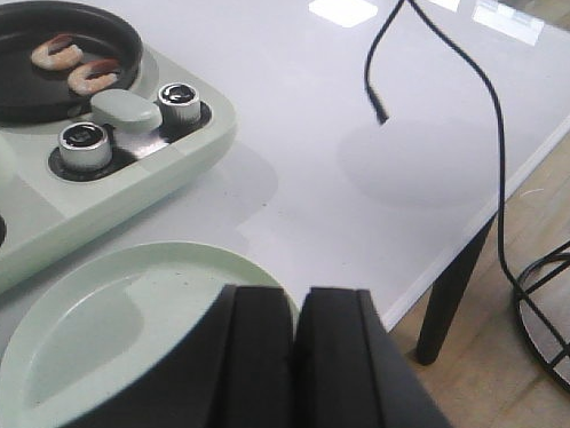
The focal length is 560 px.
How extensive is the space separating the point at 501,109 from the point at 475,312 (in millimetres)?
915

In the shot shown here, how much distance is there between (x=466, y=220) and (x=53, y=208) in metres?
0.332

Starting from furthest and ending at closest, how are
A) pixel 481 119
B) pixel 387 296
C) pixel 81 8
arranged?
pixel 481 119 → pixel 81 8 → pixel 387 296

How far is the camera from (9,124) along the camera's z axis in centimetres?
42.8

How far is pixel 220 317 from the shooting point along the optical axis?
0.101m

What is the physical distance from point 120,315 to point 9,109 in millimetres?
175

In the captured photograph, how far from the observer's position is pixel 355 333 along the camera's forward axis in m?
0.097

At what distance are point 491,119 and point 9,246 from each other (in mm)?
480

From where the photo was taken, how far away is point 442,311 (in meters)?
1.069

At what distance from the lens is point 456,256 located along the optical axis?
18.23 inches

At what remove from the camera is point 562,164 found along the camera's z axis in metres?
1.865

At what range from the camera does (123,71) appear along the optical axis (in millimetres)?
482

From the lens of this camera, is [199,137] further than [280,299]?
Yes

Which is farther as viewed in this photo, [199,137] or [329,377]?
[199,137]

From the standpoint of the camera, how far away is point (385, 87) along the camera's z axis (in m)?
0.623

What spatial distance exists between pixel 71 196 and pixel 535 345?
4.060 feet

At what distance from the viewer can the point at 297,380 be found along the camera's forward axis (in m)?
0.090

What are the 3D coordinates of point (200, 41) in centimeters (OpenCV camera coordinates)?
(-9.8, -20.1, 65.3)

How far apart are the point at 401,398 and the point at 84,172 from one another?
35.8 centimetres

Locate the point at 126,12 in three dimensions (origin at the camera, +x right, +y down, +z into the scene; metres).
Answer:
(-0.192, -0.245, 0.683)

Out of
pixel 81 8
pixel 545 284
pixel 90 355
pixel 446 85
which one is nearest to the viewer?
pixel 90 355

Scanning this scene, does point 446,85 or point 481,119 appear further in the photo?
point 446,85

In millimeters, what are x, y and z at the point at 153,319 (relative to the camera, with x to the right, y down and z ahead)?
(-89, 72, 388)
